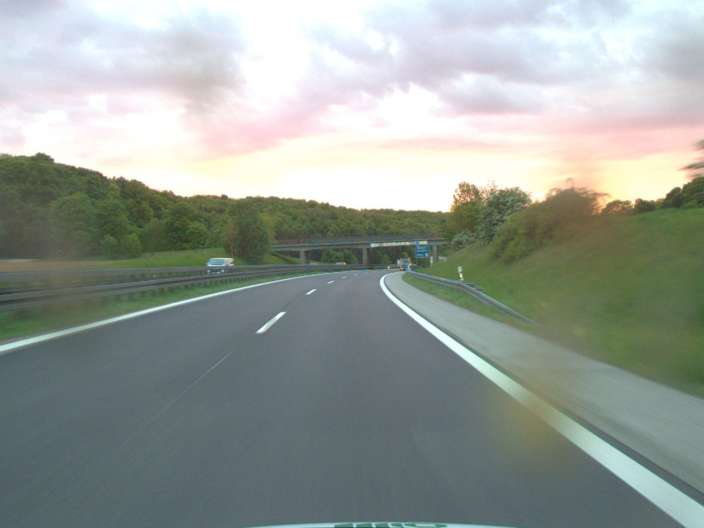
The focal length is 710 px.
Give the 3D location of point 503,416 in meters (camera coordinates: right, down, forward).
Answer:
(1.52, 1.46, 7.14)

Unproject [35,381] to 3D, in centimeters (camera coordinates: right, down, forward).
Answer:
(-395, 140, 888)

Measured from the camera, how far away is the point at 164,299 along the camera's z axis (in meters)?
24.3

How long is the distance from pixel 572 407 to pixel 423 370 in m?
2.85

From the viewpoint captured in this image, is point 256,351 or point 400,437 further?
point 256,351

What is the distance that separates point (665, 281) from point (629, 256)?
6.53 metres

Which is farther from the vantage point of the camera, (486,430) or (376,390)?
(376,390)

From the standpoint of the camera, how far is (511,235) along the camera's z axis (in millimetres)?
48367

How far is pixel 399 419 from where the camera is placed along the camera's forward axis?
23.0 ft

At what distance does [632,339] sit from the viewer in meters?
11.5

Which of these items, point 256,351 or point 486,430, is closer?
point 486,430

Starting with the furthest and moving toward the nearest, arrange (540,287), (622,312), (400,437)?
(540,287)
(622,312)
(400,437)

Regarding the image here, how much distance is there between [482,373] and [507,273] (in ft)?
95.9

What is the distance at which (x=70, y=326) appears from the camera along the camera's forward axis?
15741mm

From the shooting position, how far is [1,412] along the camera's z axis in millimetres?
7178

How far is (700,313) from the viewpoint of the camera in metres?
14.3

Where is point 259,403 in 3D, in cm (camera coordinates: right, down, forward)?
(-99, 143, 762)

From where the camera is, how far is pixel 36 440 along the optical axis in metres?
5.99

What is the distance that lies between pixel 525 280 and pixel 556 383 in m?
24.2

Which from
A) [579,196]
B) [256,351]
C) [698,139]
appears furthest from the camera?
[579,196]

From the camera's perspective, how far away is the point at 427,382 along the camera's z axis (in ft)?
30.0

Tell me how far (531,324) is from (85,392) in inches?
432

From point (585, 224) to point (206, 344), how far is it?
105 feet
